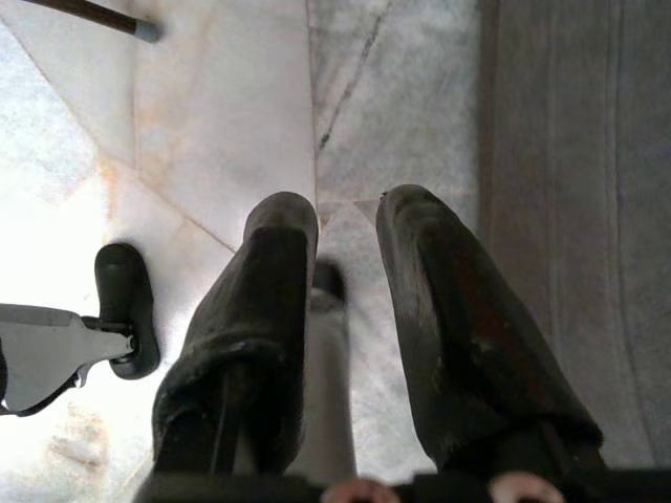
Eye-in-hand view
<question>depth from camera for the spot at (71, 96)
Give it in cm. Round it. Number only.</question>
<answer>62</answer>
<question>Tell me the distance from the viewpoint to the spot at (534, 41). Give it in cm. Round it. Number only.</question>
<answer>30</answer>
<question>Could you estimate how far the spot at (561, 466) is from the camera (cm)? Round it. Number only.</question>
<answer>6</answer>
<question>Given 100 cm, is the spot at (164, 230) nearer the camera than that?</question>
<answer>yes</answer>
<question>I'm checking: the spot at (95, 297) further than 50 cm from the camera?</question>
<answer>yes</answer>
